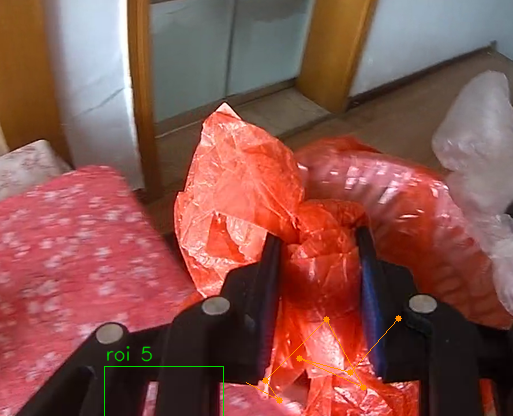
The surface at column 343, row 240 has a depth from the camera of 4 inches.
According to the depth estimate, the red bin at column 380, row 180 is 14 inches from the camera.
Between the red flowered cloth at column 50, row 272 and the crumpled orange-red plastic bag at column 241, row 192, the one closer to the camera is the crumpled orange-red plastic bag.
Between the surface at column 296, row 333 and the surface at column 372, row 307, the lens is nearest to the surface at column 372, row 307.
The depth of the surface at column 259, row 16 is 52 inches.
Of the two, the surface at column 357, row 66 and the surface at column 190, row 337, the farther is the surface at column 357, row 66.
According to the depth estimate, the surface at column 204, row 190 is 5 inches from the camera.
